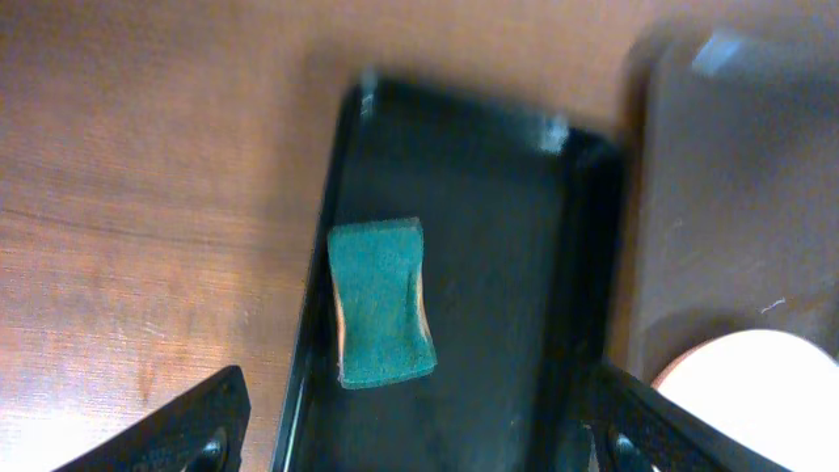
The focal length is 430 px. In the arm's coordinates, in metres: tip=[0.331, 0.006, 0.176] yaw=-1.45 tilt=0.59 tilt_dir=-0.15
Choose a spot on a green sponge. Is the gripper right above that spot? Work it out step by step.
Green sponge: pixel (380, 302)
Where the gripper would land: (372, 321)
Gap right in the image ≈ 0.005 m
Gap up in the image ≈ 0.011 m
Image right, in the arm's axes = (cos(yaw), sin(yaw)) = (cos(-1.45), sin(-1.45)) = (0.121, -0.993)
Image up, in the arm's axes = (-sin(yaw), cos(yaw)) = (0.993, 0.121)
Move = gap right · image right + gap up · image up = 0.005 · (0.121, -0.993) + 0.011 · (0.993, 0.121) = (0.012, -0.004) m
New position = tip + move = (0.331, 0.006) + (0.012, -0.004) = (0.343, 0.002) m
Length of the move = √(0.012² + (-0.004)²) = 0.013 m
Lined up (within 0.02 m)? 0.013 < 0.02, so yes
